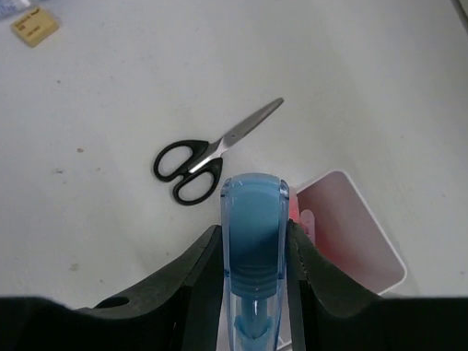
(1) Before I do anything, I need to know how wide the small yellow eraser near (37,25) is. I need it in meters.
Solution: Probably around 0.034 m.
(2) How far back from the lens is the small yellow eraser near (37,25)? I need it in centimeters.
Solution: About 33.7 cm from the camera.
